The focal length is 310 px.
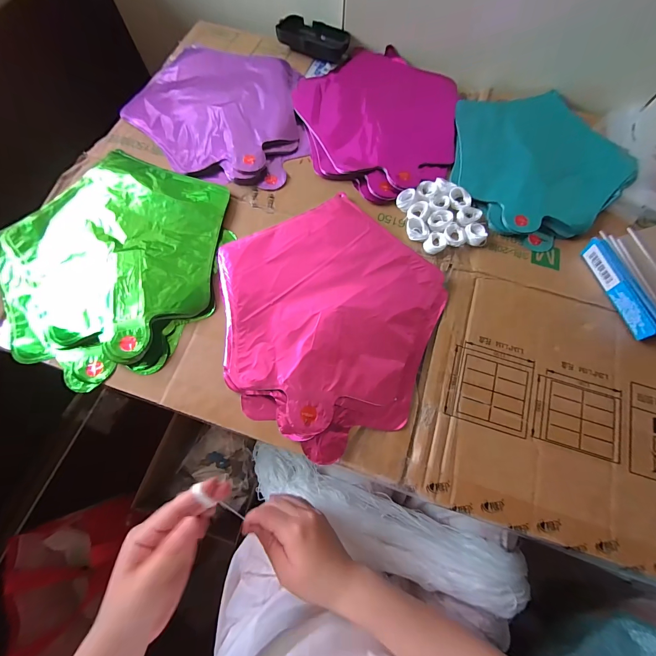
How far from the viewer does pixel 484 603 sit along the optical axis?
0.362 m

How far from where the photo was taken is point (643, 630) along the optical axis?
0.404 metres

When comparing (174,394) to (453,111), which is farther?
(453,111)

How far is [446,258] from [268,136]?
0.279m

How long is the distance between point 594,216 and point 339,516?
0.486 meters

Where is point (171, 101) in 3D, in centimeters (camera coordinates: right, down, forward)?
(-21.9, -31.6, 43.3)

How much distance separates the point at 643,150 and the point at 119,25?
0.971 meters

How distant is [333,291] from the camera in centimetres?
33.5

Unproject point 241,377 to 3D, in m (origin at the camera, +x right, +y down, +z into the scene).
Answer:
(-0.083, 0.047, 0.297)

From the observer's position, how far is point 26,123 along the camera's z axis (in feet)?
1.962

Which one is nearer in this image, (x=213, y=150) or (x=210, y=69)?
(x=213, y=150)

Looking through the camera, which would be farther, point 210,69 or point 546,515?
point 210,69

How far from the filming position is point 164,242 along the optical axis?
13.90 inches

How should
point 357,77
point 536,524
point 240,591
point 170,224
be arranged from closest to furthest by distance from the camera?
point 536,524 → point 170,224 → point 240,591 → point 357,77

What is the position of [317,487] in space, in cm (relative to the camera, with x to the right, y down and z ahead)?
(-1.3, 20.3, 39.5)

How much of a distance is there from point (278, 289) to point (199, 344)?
0.102 meters

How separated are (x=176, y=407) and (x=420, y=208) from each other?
35.1 cm

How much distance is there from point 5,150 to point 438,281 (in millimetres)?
815

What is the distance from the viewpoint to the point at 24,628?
55.7 cm

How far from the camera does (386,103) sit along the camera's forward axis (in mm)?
434

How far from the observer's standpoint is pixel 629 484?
11.73 inches

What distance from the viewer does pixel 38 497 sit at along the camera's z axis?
97.6 centimetres

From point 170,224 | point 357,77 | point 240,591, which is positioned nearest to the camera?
point 170,224
